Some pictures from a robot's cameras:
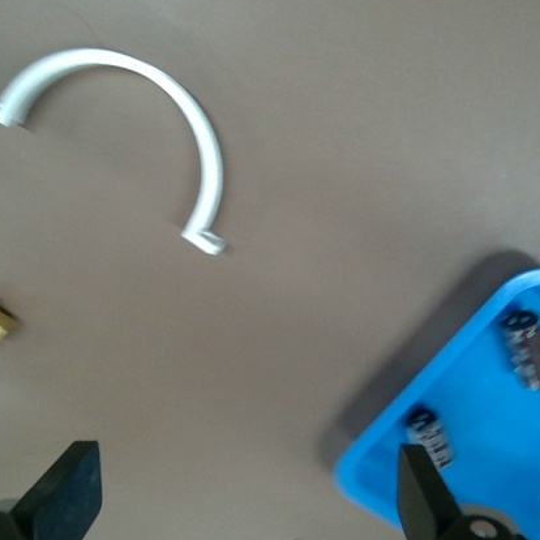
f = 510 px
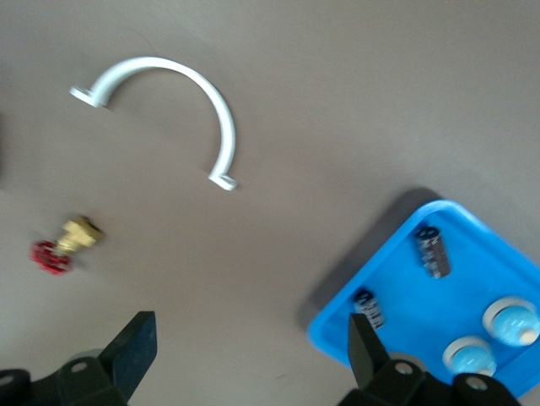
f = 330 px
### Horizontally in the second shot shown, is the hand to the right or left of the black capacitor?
left

